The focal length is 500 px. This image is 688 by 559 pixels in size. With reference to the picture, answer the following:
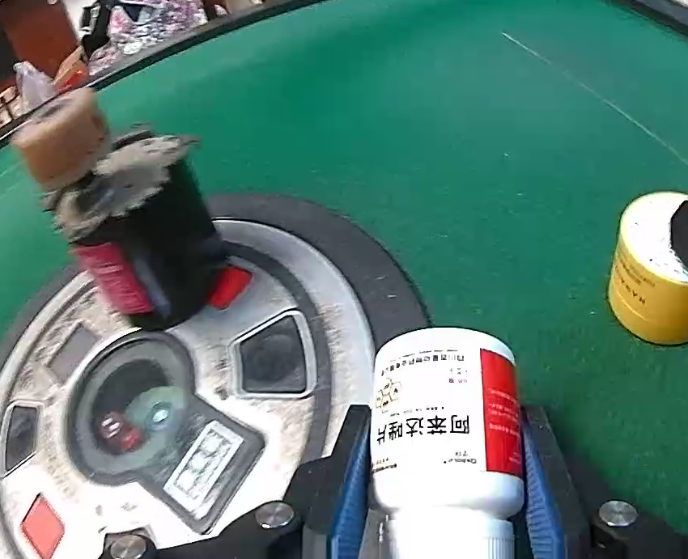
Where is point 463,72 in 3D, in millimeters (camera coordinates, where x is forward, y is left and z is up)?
(280, -69, 128)

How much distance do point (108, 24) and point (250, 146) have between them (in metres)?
1.606

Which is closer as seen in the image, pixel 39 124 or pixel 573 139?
pixel 39 124

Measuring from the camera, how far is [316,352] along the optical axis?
0.167 metres

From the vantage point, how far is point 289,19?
1.397 ft

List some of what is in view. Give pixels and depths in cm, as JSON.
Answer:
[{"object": "green table", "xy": [529, 134], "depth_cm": 22.3}, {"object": "white pill bottle", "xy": [446, 434], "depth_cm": 9.5}, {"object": "black jar", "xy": [149, 239], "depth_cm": 16.6}, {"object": "yellow jar", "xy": [667, 280], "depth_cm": 11.6}]

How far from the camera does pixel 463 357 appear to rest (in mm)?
105

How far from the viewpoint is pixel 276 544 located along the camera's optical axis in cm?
7.3

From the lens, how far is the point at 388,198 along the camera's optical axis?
8.42 inches

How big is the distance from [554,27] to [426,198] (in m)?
0.217

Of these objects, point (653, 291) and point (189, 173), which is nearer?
point (653, 291)

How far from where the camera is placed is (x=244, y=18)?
1.460 feet

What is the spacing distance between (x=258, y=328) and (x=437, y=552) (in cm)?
11.3

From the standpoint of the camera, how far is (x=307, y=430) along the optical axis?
148 millimetres

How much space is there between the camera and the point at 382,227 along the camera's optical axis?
7.94 inches

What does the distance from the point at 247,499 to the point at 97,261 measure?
0.322 ft

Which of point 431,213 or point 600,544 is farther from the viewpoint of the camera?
point 431,213

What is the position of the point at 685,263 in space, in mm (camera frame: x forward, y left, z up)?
(109, -89, 5)
